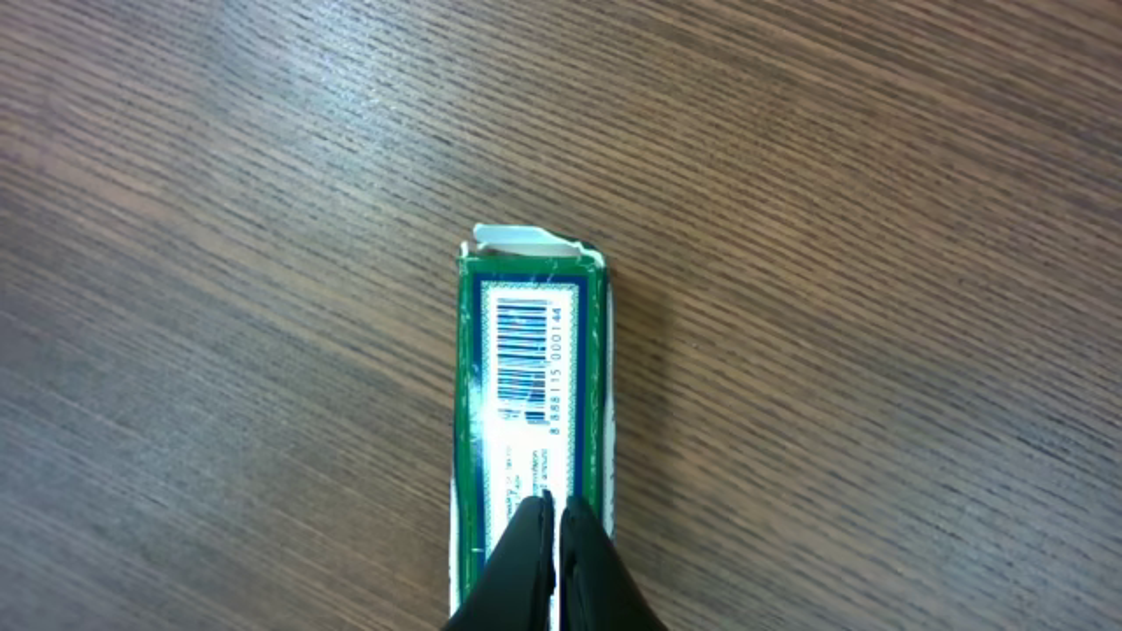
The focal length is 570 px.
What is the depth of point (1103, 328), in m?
0.122
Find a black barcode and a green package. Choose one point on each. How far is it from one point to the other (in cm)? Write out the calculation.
Black barcode: at (519, 309), depth ~ 10.4 cm
Green package: at (535, 409), depth ~ 10.6 cm
Difference across the image ~ 1.9 cm
Depth difference = 10.6 - 10.4 = 0.2 cm
Straight-line distance = sqrt(difference across the image**2 + depth difference**2) = sqrt(1.9**2 + 0.2**2) = 1.9 cm
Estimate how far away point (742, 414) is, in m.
0.133
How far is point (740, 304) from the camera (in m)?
0.131
